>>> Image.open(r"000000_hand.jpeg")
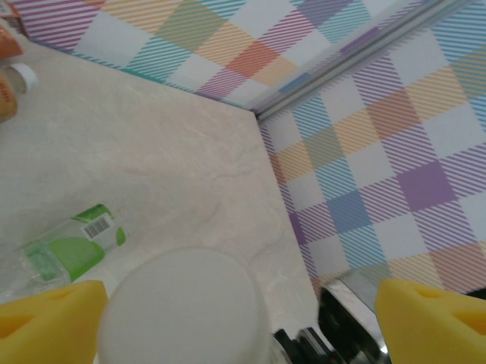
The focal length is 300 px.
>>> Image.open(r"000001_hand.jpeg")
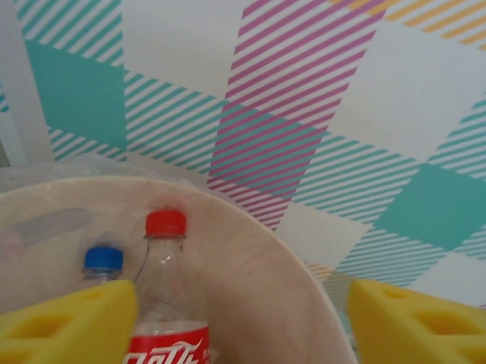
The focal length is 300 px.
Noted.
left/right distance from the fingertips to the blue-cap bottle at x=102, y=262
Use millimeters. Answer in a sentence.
To line the gripper up with the blue-cap bottle at x=102, y=262, it needs to move 111 mm left.

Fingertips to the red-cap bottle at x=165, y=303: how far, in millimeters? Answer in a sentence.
The gap between the jaw tips and the red-cap bottle at x=165, y=303 is about 127 mm.

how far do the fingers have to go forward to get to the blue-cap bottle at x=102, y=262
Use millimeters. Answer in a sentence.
Projected onto the approach axis, the distance from the fingertips to the blue-cap bottle at x=102, y=262 comes to 120 mm.

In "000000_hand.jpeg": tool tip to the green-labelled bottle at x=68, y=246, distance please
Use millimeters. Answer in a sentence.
The separation between the fingertips and the green-labelled bottle at x=68, y=246 measures 253 mm.

